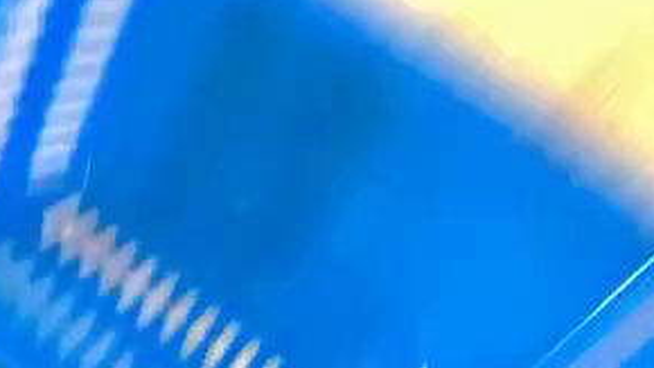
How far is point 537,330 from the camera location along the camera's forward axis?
17.0 centimetres

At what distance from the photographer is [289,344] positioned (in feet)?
0.65

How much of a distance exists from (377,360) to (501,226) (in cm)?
4.7

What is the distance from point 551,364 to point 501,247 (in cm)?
2.8

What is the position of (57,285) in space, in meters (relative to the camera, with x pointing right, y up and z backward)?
(-0.073, -0.027, -0.190)

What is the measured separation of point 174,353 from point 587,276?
104 millimetres

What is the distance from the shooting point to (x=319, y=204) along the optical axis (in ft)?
0.61

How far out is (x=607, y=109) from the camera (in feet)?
0.52

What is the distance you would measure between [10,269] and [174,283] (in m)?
0.04

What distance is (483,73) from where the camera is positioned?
0.17 metres

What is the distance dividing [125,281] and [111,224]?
0.057 feet

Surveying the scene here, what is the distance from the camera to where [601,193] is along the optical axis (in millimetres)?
163

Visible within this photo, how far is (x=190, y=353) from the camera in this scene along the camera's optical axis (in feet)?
0.64

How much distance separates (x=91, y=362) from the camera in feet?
0.58

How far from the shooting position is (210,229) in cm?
19.7

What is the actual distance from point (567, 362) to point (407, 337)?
3.8cm

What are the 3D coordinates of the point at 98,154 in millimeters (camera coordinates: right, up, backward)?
(-65, 8, -202)

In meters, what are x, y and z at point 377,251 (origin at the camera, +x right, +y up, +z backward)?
(0.012, -0.017, -0.182)
